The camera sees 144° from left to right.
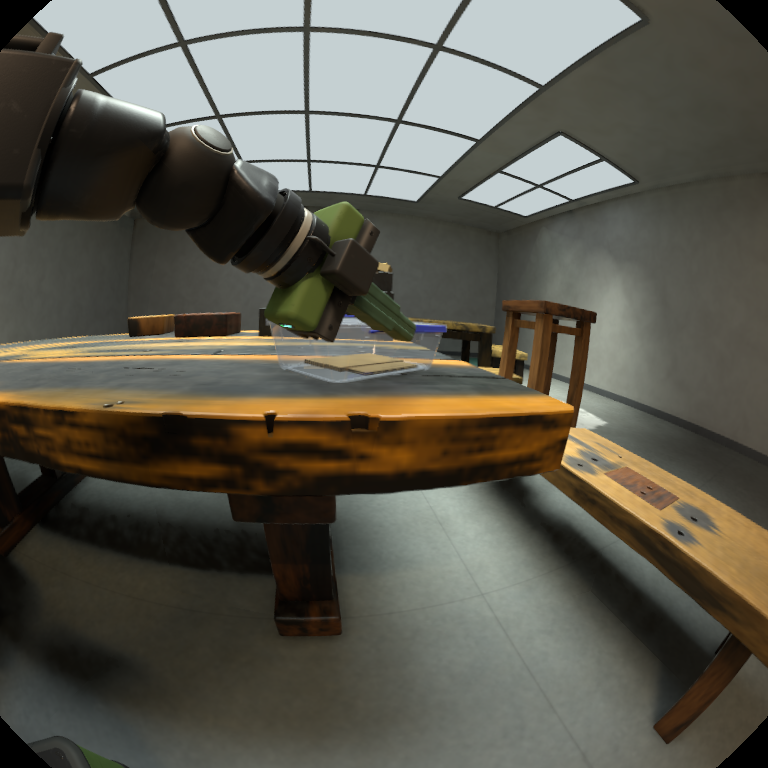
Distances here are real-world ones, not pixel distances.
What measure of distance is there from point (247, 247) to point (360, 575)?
1.032m

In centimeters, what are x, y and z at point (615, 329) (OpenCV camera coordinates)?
(338.4, -79.7, 353.5)

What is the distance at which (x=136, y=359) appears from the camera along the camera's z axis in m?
0.465

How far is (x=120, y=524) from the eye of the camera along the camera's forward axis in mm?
853

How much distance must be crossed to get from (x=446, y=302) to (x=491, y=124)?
441.5cm

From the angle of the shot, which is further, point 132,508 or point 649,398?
point 649,398

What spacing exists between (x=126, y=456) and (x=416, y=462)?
29.6cm

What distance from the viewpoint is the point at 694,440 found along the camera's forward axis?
2.013 m

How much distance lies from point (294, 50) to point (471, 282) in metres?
5.977

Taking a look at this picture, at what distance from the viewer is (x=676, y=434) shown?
2.208m

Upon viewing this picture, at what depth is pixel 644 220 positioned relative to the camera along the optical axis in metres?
2.689

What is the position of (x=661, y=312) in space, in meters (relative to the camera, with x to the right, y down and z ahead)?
(3.564, -0.918, 2.709)

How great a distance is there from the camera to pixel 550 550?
986 millimetres

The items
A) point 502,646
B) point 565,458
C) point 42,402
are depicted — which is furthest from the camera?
point 565,458

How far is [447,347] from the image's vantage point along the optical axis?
6.866 m

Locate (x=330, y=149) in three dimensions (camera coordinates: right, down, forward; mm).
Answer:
(-709, -3110, 3187)

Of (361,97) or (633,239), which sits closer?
(361,97)

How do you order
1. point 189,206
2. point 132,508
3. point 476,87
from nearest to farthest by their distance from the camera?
point 189,206, point 132,508, point 476,87

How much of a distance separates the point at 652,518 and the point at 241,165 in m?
0.963

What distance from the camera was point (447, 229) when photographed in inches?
244.39

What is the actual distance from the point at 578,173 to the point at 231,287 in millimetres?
6451

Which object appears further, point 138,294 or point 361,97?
point 138,294

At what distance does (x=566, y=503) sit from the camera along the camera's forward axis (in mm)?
1305
